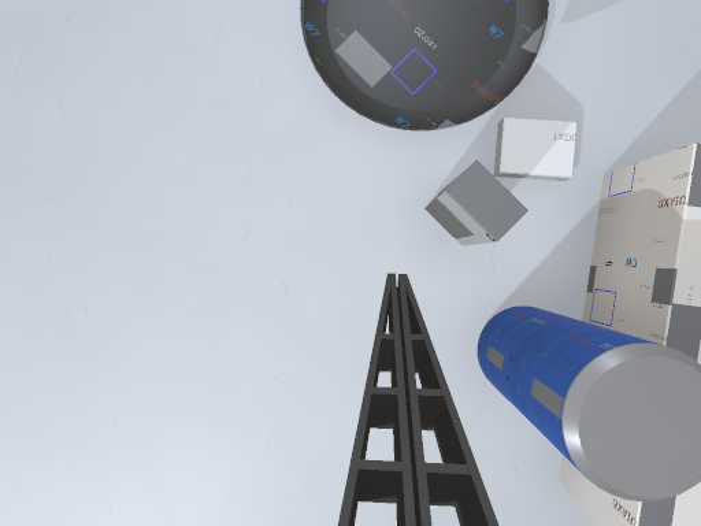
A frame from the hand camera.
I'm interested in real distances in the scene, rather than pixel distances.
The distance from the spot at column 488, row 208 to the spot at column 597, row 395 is 10.0 cm.
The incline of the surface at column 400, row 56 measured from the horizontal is 0 deg.
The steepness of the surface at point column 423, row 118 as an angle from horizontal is 24 deg.
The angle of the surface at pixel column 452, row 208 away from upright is 1 deg.
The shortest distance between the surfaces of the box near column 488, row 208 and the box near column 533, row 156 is 2.8 cm.
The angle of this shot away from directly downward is 2 deg.
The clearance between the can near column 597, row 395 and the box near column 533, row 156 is 9.3 cm.
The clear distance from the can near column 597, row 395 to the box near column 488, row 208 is 5.5 cm.
